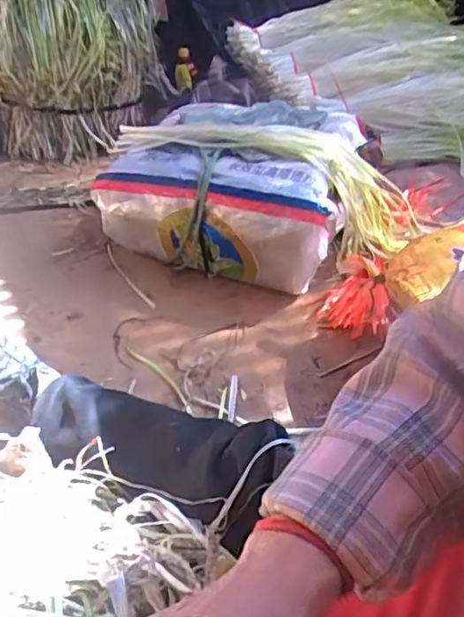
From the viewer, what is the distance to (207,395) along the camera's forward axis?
834 millimetres

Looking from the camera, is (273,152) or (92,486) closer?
(92,486)

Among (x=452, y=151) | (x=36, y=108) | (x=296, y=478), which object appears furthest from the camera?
(x=36, y=108)

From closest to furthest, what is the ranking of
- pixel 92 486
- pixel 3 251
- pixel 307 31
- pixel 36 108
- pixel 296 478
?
pixel 296 478 < pixel 92 486 < pixel 3 251 < pixel 36 108 < pixel 307 31

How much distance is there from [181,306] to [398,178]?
1.984 feet

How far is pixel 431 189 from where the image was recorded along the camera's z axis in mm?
1206

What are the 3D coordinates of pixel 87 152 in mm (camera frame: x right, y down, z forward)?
(-386, -415, 1541)

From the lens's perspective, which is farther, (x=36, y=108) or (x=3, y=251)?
(x=36, y=108)

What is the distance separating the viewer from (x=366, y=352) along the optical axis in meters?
0.90

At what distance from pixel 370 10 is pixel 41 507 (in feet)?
5.49

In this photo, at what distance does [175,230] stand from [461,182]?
66.3cm

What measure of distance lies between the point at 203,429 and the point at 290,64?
124.4 cm

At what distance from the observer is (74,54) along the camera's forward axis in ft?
4.73

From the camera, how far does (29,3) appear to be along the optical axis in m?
1.46

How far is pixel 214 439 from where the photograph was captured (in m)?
0.57

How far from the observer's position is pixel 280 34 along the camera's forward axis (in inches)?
65.99

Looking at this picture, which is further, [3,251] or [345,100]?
[345,100]

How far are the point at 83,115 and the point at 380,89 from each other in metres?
0.74

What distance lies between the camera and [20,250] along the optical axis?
115.3 cm

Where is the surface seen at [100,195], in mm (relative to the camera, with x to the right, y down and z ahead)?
(-226, -194, 997)

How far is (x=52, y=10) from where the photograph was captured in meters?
1.46

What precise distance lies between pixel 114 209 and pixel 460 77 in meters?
0.92

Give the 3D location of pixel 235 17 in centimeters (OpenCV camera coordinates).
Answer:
(1.0, -85.9, 169.7)
